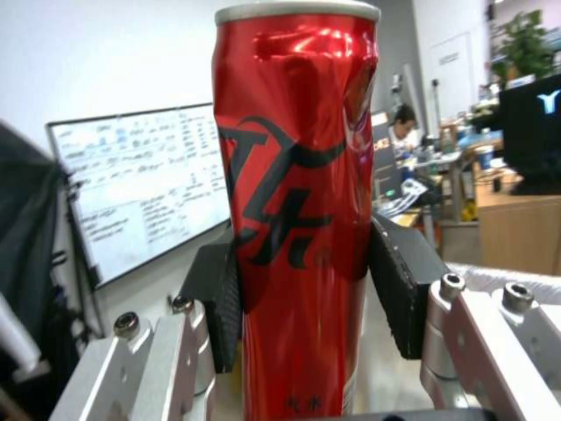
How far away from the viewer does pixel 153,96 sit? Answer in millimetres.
2366 millimetres

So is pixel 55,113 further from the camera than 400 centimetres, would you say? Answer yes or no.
no

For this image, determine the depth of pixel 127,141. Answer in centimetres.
210.7 centimetres

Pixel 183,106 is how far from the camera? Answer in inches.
100.6 inches

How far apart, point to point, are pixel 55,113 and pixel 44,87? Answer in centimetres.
13.6 centimetres

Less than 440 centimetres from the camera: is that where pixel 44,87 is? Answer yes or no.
yes

